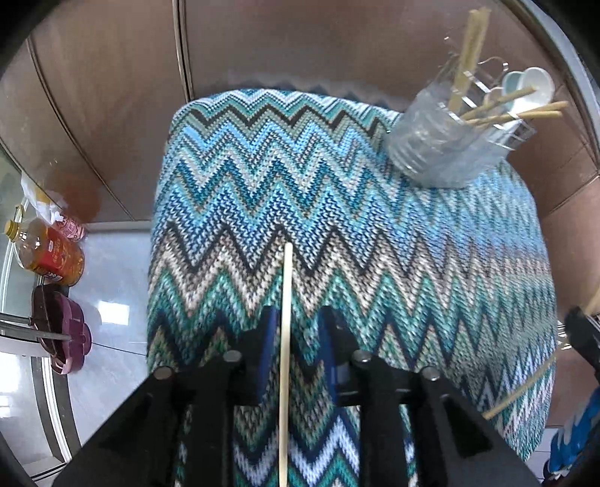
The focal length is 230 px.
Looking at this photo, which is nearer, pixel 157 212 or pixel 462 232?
pixel 157 212

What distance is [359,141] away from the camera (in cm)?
22.1

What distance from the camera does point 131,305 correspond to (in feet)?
1.790

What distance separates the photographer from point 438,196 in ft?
0.700

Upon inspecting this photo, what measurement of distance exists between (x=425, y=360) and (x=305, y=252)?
0.132 metres

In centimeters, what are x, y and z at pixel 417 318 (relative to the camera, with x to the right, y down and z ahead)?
(9.8, 5.4, 16.3)

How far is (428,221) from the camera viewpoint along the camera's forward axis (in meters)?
0.198

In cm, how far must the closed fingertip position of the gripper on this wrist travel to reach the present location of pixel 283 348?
3.0

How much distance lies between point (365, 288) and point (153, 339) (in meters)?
0.153

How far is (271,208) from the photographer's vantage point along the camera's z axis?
0.174 m

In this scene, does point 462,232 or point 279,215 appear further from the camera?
point 462,232

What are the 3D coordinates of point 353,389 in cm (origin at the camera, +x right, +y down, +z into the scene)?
(2.0, 4.7, 6.8)

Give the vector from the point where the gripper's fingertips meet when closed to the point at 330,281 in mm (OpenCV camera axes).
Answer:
(24, -14, 32)

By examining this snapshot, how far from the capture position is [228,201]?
0.168 meters

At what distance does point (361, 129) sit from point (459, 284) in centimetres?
19.6

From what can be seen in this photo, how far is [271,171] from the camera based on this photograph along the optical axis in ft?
0.613

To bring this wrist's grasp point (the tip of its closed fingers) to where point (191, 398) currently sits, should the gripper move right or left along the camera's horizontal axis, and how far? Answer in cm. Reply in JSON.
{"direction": "left", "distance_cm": 3.7}

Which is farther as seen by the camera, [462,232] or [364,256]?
[462,232]

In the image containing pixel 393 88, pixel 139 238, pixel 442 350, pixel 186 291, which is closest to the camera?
pixel 186 291

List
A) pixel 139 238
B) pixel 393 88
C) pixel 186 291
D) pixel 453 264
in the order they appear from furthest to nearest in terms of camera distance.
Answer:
pixel 139 238, pixel 393 88, pixel 453 264, pixel 186 291

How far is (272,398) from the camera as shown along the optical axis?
0.128 meters

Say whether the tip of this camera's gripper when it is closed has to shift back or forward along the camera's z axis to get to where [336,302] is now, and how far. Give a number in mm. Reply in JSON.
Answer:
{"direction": "forward", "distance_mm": 28}

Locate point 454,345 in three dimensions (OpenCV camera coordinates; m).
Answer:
(0.141, 0.084, 0.158)

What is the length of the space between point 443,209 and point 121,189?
1.943ft

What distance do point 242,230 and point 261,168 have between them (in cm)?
6.1

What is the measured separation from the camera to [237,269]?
6.04 inches

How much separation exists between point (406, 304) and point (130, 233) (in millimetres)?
777
